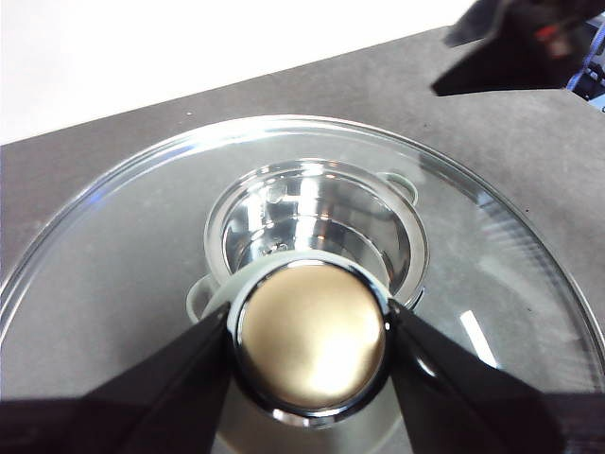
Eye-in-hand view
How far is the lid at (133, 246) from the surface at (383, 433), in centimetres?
53.8
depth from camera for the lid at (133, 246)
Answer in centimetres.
59.5
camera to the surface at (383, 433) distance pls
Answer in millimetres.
128
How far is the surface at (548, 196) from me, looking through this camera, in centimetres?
71.8
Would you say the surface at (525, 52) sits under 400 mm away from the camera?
Yes.
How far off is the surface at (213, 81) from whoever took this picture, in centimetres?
85.4
